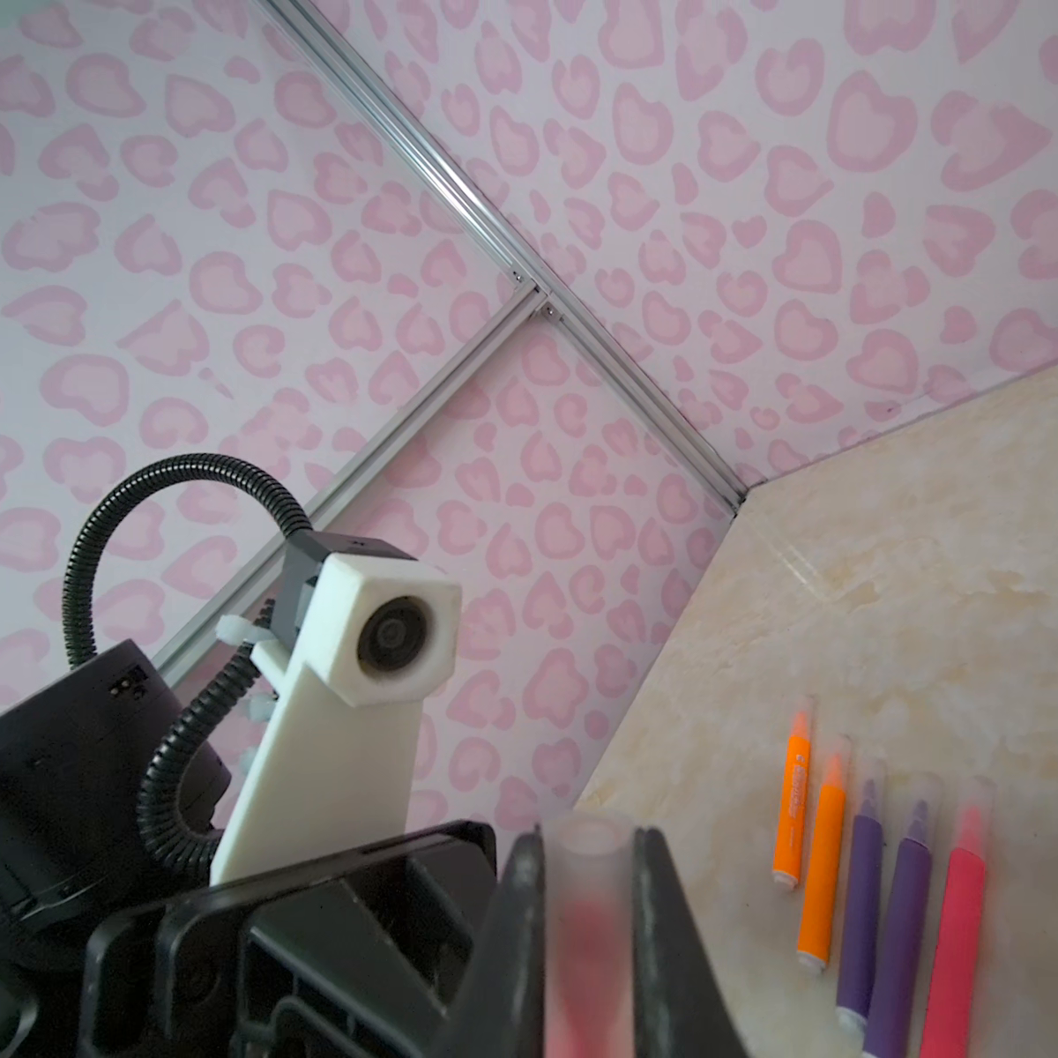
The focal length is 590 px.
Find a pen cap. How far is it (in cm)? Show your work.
Location: (977, 795)
Endpoints: (968, 851), (980, 777)
Size in pixels = √((980 - 968)² + (851 - 777)²) = 75 px
Actual size ≈ 3.8 cm
Depth = focal length × actual size / size in pixels = 590 × 3.8 / 75 = 29.9 cm
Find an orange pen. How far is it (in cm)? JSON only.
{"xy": [836, 758], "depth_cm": 39.2}
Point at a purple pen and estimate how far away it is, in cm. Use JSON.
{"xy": [906, 912], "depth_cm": 29.1}
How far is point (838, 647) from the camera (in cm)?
47.4
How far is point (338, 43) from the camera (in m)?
0.73
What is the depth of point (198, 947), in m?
0.12
